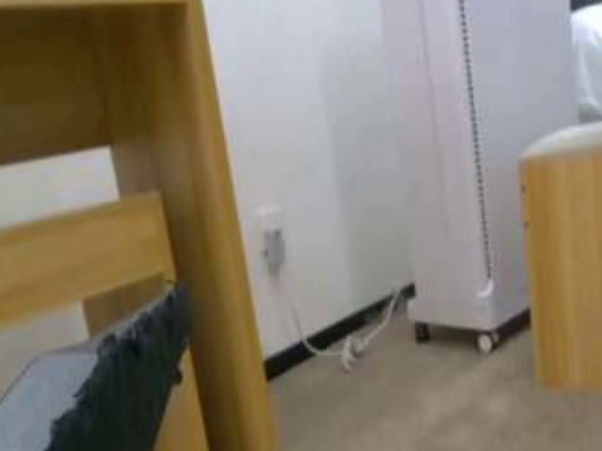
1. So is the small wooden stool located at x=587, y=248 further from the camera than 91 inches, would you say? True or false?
false
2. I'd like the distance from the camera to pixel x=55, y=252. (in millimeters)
That's 840 millimeters.
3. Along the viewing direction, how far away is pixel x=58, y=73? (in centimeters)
Its depth is about 114.9 centimeters.
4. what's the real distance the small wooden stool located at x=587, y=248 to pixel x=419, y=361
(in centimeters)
Just about 56.6 centimeters.
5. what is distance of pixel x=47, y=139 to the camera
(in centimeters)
I'd estimate 114.1 centimeters.
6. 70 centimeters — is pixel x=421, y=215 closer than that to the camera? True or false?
false
